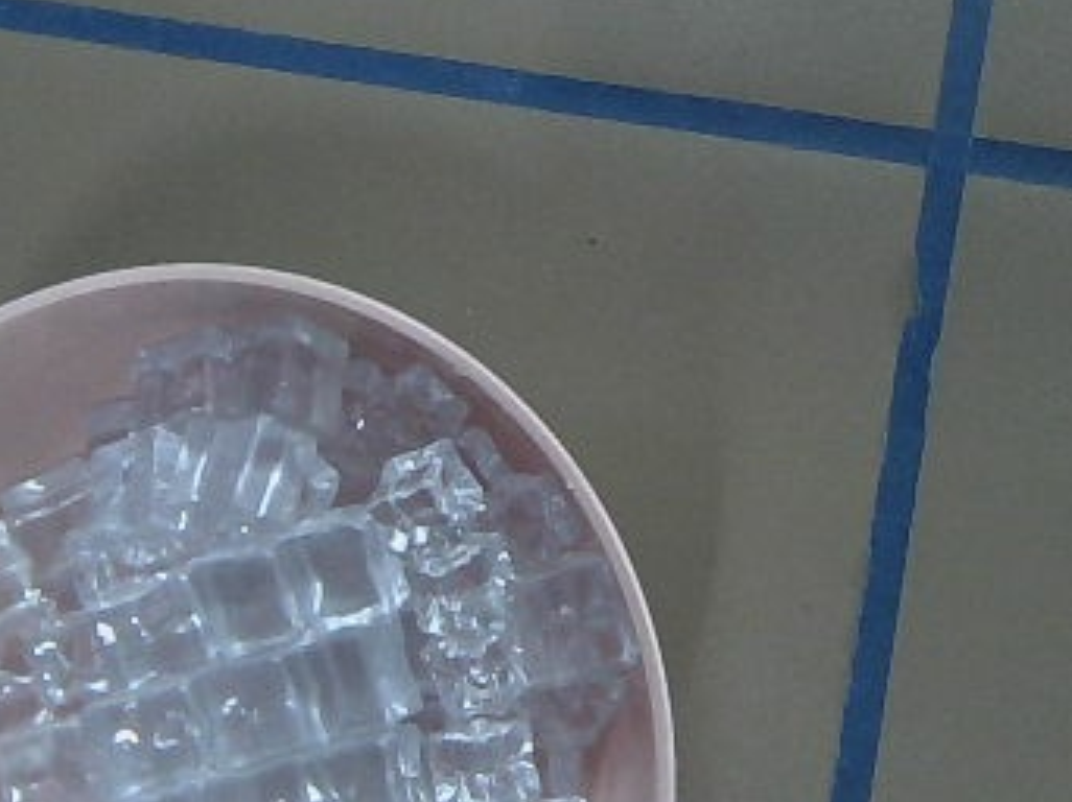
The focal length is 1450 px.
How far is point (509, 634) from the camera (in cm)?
33.0
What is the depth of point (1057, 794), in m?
0.37
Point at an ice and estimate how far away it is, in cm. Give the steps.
Pixel: (346, 581)
Edge pixels: (323, 517), (360, 621)
Apparent span = √((360 − 323)² + (621 − 517)²) = 110 px
True span ≈ 2.5 cm
Distance from the camera = focal length × true span / apparent span = 1450 × 2.5 / 110 = 33.0 cm
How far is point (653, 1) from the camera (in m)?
0.40
